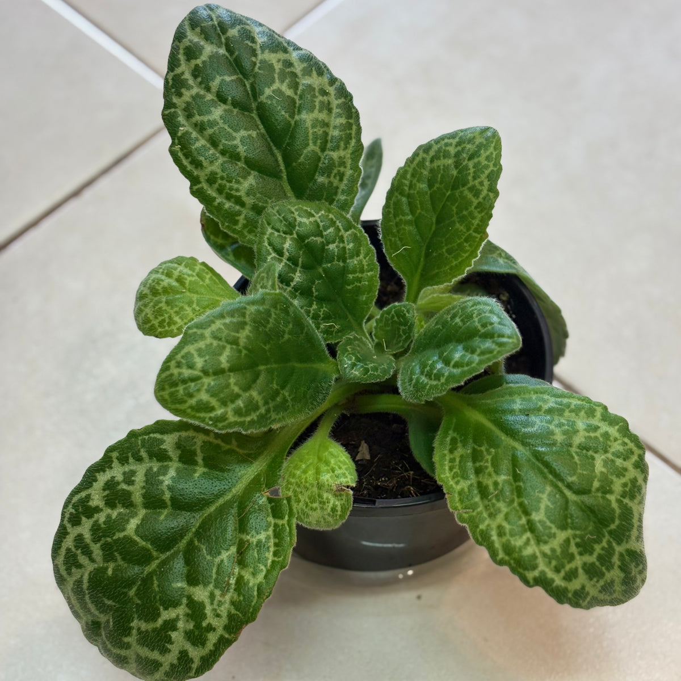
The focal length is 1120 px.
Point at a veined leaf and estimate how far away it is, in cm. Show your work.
Location: (547, 490)
Endpoints: (459, 394), (637, 592)
Size in the image = √((637 - 459)² + (592 - 394)²) = 266 px
Physical size ≈ 8.4 cm
Depth = focal length · physical size / size in the image = 1120 · 8.4 / 266 = 35.4 cm
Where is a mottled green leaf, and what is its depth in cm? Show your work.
Location: (256, 121)
Endpoints: (183, 21), (343, 211)
Size in the image = √((343 - 183)² + (211 - 21)²) = 248 px
Physical size ≈ 8.5 cm
Depth = focal length · physical size / size in the image = 1120 · 8.5 / 248 = 38.4 cm
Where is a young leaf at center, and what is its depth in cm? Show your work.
Location: (321, 265)
Endpoints: (279, 202), (362, 333)
Size in the image = √((362 - 279)² + (333 - 202)²) = 155 px
Physical size ≈ 5.2 cm
Depth = focal length · physical size / size in the image = 1120 · 5.2 / 155 = 37.6 cm
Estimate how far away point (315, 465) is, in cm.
36.0
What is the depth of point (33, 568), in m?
0.493
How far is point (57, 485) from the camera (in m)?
0.516
